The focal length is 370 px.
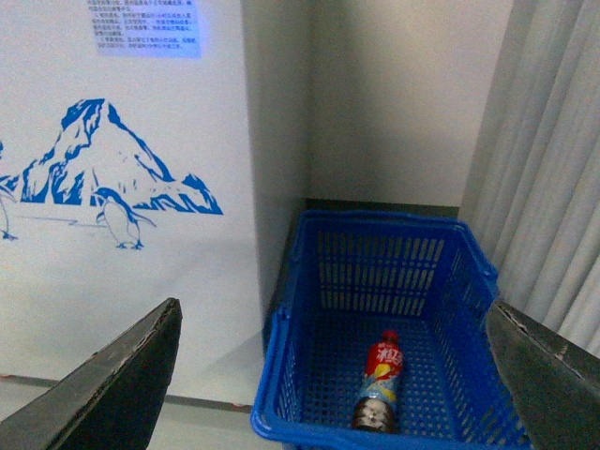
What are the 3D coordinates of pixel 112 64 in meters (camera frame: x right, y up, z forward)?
(-0.169, 0.149, 0.333)

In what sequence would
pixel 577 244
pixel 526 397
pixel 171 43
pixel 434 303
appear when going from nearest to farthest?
1. pixel 526 397
2. pixel 171 43
3. pixel 577 244
4. pixel 434 303

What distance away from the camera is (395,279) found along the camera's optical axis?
79.5 centimetres

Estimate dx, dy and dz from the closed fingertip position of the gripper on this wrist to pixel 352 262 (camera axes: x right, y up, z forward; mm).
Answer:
(101, -48, 684)

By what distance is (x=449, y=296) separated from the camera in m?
0.72

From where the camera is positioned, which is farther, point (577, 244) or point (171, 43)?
point (577, 244)

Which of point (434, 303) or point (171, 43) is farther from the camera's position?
point (434, 303)

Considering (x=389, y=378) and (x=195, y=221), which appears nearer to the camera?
(x=195, y=221)

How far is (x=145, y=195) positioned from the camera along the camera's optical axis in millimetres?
401

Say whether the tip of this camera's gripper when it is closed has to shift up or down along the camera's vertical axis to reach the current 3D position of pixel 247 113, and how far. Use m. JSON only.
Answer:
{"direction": "up", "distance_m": 0.130}

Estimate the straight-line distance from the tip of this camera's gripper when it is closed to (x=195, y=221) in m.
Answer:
0.34

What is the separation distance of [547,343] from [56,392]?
0.10 meters

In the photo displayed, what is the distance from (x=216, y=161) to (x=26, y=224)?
0.25 metres

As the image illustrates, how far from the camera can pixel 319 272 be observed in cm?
79.7

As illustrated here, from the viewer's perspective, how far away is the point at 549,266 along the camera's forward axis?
21.67 inches

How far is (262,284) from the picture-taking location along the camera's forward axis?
471 mm

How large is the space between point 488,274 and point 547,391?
1.795ft

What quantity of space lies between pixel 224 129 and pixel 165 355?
0.981 feet

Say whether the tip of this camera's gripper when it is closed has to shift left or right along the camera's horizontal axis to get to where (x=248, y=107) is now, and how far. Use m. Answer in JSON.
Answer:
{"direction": "left", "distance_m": 0.056}

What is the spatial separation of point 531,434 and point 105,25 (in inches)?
15.31

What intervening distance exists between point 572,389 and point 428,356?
72.7cm

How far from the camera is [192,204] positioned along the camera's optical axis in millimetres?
403

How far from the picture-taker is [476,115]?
2.456 ft

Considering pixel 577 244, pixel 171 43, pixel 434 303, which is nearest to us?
pixel 171 43

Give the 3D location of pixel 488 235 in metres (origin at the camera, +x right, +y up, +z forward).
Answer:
(0.393, -0.013, 0.774)

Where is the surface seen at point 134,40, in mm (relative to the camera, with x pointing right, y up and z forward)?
(-144, 164, 321)

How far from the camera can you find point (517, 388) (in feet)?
0.29
